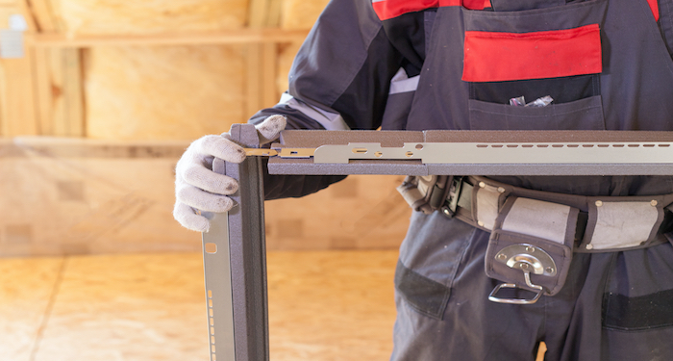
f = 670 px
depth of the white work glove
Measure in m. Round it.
~0.63 m.
